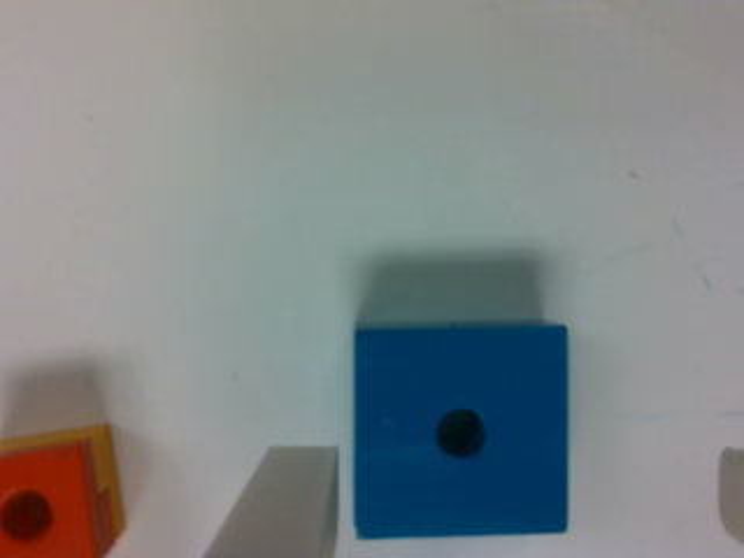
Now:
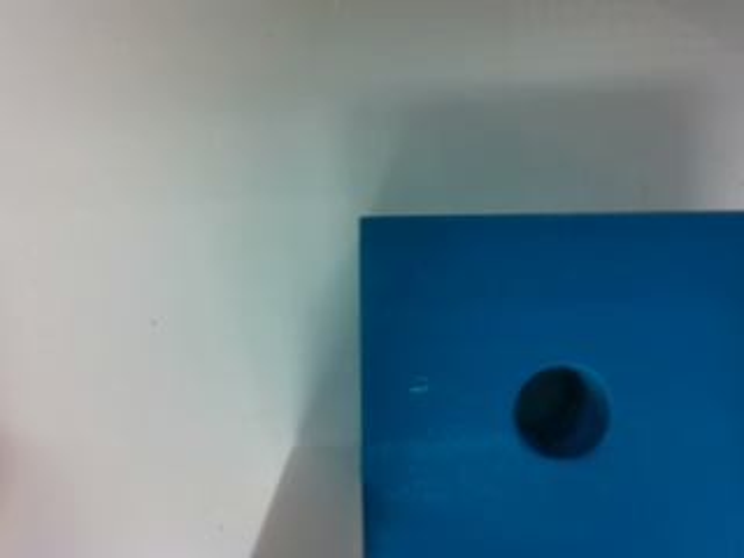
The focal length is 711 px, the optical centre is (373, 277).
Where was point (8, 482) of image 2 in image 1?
[151, 469]
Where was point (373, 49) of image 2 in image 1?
[362, 217]
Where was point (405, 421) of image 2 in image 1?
[378, 437]
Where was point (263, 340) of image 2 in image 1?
[298, 386]
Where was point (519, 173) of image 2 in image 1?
[448, 288]
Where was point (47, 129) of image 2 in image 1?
[174, 265]
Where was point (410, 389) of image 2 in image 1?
[380, 420]
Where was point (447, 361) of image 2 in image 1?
[400, 405]
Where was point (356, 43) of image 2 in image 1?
[353, 213]
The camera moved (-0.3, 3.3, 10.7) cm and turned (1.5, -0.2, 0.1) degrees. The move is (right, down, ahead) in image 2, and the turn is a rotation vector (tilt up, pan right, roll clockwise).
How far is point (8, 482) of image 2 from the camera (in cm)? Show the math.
In image 1: (151, 469)
Lens distortion: small
With the camera's turn undone = (151, 469) rotated by (-1.5, 0.2, -0.1) degrees = (152, 489)
Disparity in x = 152 - 8 = 144 px
Pixels from centre = 152 - 373 = -221 px
Depth = (focal length · move right - pixels from centre · move ahead) / disparity = (711 · (-0.3) - (-221) · 10.7) / 144 = (-213.3 - (-2364.7)) / 144 = 2151.4 / 144 = 14.9 cm
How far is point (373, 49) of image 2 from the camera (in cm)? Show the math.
In image 1: (362, 217)
Lens distortion: small
With the camera's turn undone = (362, 217) rotated by (-1.5, 0.2, -0.1) degrees = (364, 236)
Disparity in y = 236 - 49 = 187 px
Pixels from centre = 236 - 277 = -41 px
Depth = (focal length · move down - pixels from centre · move ahead) / disparity = (711 · 3.3 - (-41) · 10.7) / 187 = (2346.3 - (-438.7)) / 187 = 2785 / 187 = 14.9 cm
